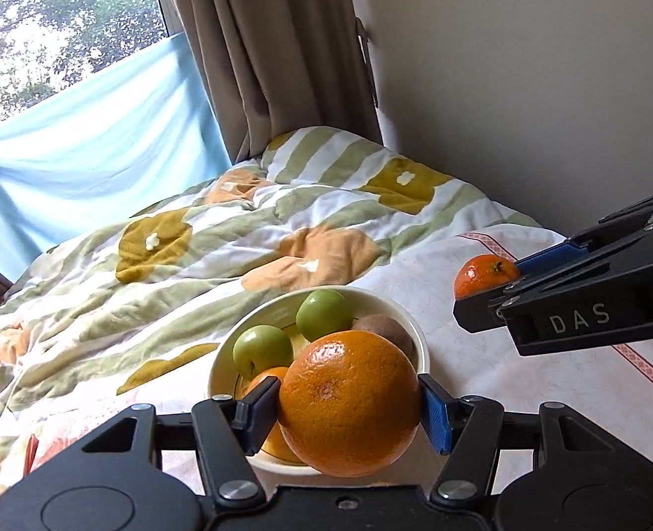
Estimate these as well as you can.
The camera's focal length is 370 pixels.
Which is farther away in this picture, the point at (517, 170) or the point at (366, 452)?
the point at (517, 170)

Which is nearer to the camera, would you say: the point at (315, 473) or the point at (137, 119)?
the point at (315, 473)

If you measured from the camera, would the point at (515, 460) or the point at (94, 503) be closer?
the point at (94, 503)

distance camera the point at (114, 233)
around 100.3 cm

